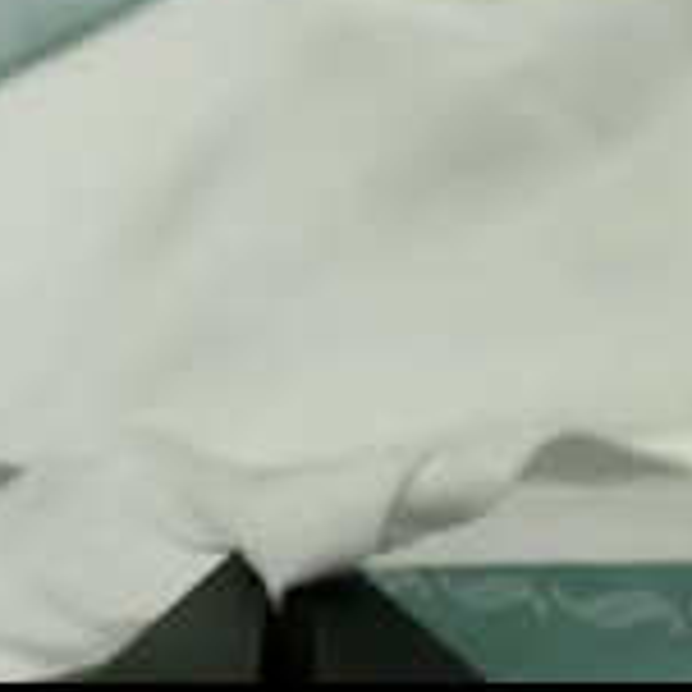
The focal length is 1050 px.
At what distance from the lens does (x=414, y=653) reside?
5.51 inches

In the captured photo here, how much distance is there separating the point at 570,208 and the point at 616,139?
0.062 ft

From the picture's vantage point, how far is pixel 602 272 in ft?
0.817

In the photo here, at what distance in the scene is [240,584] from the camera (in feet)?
0.541

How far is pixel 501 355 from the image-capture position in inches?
10.58

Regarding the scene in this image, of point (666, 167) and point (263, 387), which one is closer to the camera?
point (666, 167)

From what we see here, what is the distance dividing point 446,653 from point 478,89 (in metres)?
0.154

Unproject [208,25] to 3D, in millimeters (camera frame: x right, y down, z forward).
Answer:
(-39, -90, 293)

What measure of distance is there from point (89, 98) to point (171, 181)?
0.043 meters

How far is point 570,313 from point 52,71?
0.186m

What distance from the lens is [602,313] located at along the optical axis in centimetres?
25.1

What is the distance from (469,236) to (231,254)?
75 mm

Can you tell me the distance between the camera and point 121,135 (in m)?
0.318

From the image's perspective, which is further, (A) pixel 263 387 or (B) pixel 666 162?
(A) pixel 263 387

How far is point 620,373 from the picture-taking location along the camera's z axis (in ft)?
0.822

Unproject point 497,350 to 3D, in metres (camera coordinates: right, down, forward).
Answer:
(0.038, 0.001, 0.269)

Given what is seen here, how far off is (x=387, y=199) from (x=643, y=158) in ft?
0.219

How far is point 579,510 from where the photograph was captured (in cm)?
26.0

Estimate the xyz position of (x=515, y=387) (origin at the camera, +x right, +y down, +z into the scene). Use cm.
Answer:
(4.2, 1.0, 26.8)

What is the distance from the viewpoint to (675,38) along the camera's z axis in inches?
8.99
